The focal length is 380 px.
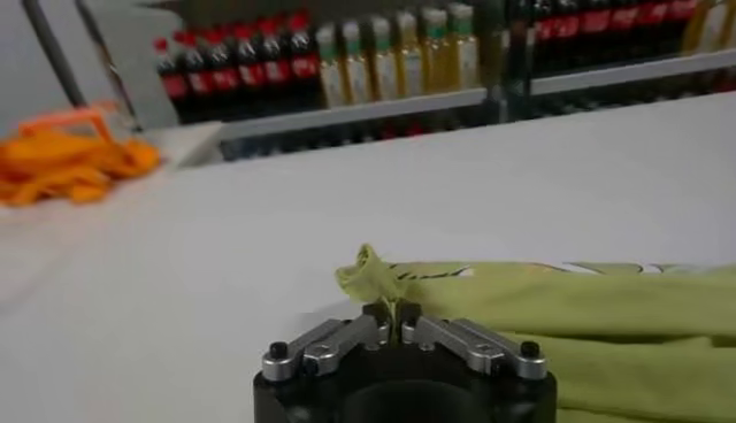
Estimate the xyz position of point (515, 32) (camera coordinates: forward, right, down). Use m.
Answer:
(0.859, 0.337, -0.421)

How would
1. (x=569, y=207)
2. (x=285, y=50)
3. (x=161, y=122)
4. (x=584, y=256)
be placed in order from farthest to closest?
(x=161, y=122) → (x=285, y=50) → (x=569, y=207) → (x=584, y=256)

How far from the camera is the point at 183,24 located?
1.22 metres

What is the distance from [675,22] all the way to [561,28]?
0.948 feet

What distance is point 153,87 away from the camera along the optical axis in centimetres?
113.2

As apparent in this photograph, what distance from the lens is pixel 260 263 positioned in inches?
13.20

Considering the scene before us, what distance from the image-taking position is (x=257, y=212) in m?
0.42

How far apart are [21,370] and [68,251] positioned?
0.18 m

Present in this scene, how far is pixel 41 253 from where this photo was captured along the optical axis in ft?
1.34

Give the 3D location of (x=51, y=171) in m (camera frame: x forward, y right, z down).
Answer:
(0.575, -0.485, -0.069)

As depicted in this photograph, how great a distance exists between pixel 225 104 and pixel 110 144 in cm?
47.6

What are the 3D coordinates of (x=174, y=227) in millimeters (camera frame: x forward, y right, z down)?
(419, -215, 11)

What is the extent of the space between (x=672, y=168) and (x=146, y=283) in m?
0.52

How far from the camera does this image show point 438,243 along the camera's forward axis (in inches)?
12.86

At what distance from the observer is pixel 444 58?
99.0 cm

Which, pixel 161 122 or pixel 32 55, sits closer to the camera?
pixel 161 122

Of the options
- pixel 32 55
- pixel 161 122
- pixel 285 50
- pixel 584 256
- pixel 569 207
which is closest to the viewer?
pixel 584 256

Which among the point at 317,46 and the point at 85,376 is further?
the point at 317,46

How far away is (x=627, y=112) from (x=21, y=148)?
892mm

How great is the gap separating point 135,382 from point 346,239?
190mm

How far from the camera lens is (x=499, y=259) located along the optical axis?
298 millimetres

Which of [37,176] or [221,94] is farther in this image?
[221,94]

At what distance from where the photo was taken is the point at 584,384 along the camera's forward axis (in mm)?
226
